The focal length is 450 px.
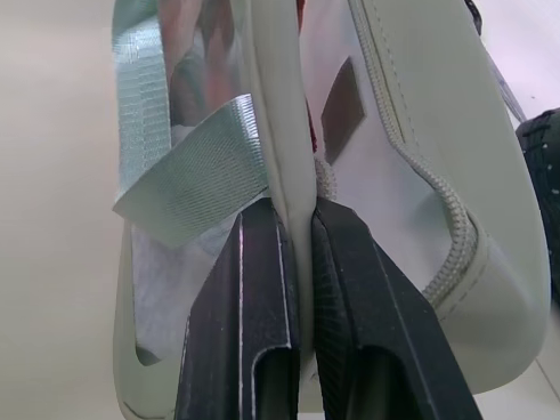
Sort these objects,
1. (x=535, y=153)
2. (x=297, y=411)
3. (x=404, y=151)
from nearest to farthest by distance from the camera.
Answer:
(x=297, y=411) → (x=404, y=151) → (x=535, y=153)

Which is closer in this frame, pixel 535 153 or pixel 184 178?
pixel 184 178

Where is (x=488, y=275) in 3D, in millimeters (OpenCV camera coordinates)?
(39, 12, 87)

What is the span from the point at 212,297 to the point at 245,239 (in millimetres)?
12

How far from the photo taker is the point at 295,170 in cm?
8.1

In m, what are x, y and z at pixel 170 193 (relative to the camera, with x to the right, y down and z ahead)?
(-0.030, -0.004, 0.120)

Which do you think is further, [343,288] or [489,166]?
[489,166]

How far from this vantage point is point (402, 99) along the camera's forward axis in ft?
0.353

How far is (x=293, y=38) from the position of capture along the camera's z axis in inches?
3.46

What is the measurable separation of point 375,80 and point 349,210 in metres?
0.042

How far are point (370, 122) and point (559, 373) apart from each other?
0.285 metres

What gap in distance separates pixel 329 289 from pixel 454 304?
0.101 feet

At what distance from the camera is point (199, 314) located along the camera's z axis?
63 mm

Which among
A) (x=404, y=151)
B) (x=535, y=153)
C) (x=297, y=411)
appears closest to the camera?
(x=297, y=411)

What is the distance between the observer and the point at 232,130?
9.3 centimetres

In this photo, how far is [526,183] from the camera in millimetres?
110

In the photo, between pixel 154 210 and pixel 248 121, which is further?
pixel 154 210

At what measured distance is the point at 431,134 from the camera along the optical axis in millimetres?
105

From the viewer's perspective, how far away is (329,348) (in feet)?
0.223

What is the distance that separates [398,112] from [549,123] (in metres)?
0.274

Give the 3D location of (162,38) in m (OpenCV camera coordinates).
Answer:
(-0.047, -0.068, 0.173)

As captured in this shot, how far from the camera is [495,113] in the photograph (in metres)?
0.116
